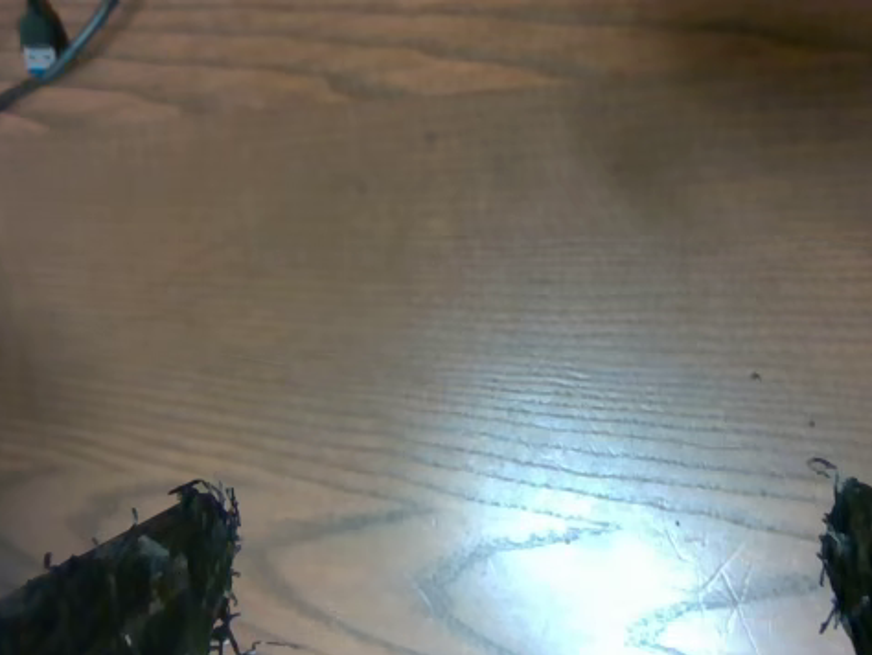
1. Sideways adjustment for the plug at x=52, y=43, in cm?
22.8 cm left to line up with the plug at x=52, y=43.
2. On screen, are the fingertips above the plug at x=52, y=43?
No.
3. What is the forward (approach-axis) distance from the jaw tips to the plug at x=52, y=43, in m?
Looks like 0.247 m.
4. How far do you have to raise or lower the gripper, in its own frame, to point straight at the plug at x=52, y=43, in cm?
The up/down move of the end effector in its own frame that lines it up with the plug at x=52, y=43 is 7.8 cm up.
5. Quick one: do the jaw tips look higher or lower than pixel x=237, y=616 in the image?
In the image, the jaw tips appear higher than pixel x=237, y=616.
